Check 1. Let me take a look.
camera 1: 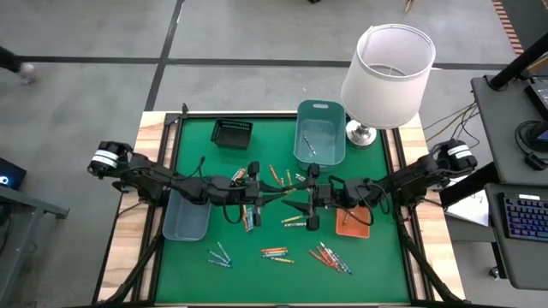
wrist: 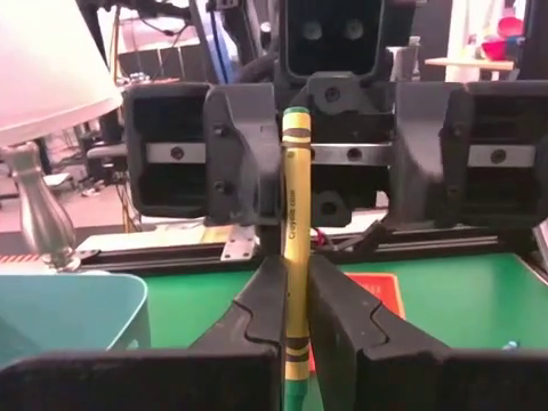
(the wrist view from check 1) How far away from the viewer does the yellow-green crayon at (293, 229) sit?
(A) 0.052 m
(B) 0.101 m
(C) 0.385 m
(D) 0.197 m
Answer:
(B)
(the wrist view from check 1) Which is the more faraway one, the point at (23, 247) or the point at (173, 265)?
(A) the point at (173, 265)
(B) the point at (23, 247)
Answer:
(B)
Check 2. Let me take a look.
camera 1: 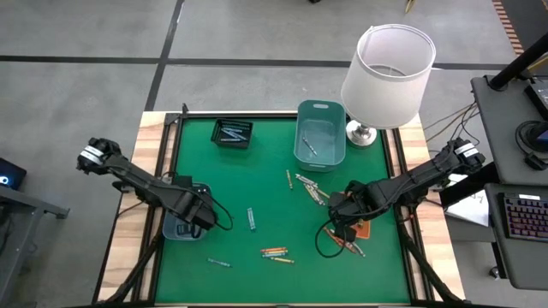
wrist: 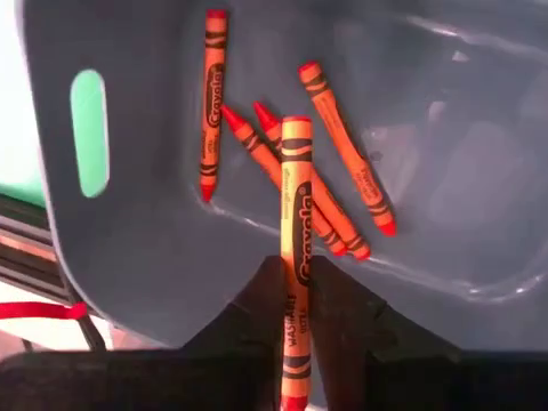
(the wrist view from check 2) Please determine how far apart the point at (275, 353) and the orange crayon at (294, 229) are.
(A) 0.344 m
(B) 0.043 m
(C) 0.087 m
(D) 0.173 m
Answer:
(B)
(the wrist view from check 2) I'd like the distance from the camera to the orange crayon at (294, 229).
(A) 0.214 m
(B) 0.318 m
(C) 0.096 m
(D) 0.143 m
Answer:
(C)
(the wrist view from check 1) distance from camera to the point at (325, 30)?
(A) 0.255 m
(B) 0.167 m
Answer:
(B)
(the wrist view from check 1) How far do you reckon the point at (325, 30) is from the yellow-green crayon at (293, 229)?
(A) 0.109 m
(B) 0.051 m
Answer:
(A)
